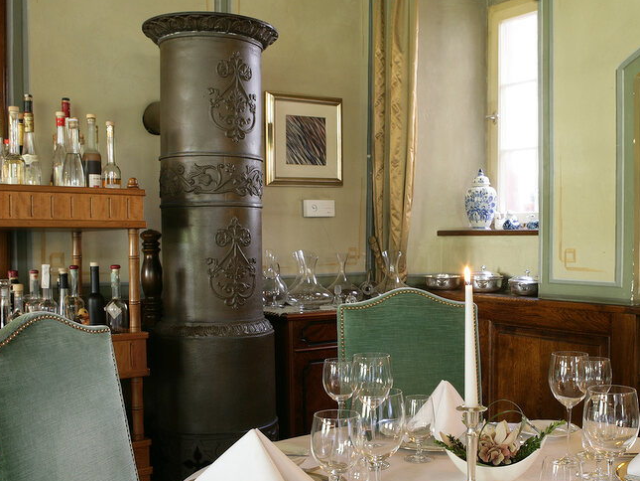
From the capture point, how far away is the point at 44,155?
11.2 ft

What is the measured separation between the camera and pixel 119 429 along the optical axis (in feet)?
5.17

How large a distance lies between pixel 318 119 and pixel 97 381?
110 inches

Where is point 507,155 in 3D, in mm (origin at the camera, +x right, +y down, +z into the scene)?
(1085, -492, 4149)

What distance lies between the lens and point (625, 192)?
9.43 ft

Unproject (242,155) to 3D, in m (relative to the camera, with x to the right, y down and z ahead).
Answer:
(-0.31, -0.34, 3.04)

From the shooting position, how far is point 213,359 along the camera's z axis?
296 centimetres

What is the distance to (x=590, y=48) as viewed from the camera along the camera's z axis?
3.03 metres

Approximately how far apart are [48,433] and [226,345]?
62.6 inches

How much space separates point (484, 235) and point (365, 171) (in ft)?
2.75

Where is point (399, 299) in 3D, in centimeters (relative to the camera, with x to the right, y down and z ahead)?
(25, 18, 226)

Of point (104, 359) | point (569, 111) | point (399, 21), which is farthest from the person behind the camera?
point (399, 21)

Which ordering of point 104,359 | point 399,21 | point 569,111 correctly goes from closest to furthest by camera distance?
point 104,359
point 569,111
point 399,21

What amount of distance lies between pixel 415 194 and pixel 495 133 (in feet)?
2.01

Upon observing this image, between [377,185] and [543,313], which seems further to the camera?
[377,185]

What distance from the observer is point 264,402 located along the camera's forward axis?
10.1ft

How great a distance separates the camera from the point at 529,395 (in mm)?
3189

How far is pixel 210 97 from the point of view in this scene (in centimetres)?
300

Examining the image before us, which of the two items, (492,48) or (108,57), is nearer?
(108,57)

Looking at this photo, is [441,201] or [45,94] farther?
[441,201]

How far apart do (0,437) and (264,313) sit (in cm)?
219

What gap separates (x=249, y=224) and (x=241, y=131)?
38 centimetres

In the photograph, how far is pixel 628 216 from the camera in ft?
9.38
